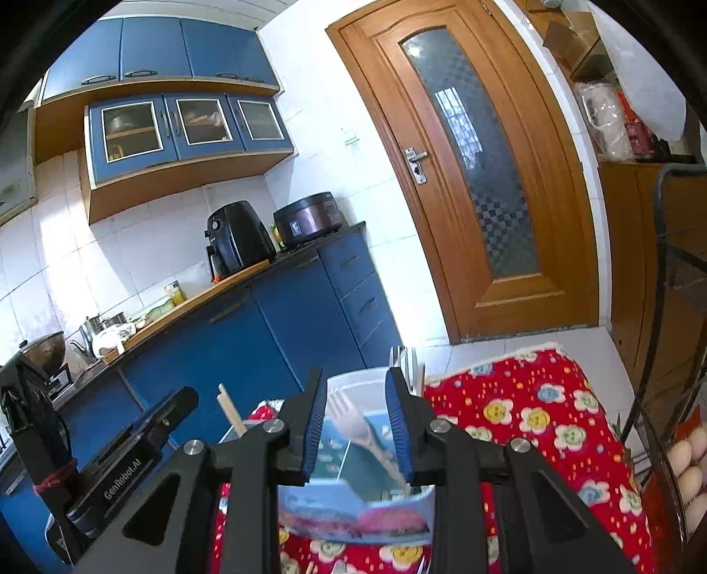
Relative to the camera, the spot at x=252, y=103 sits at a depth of 107 centimetres.
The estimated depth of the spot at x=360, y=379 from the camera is 36 centimetres.
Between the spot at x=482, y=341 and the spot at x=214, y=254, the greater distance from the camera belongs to the spot at x=482, y=341.
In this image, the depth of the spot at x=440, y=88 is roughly 87 centimetres.
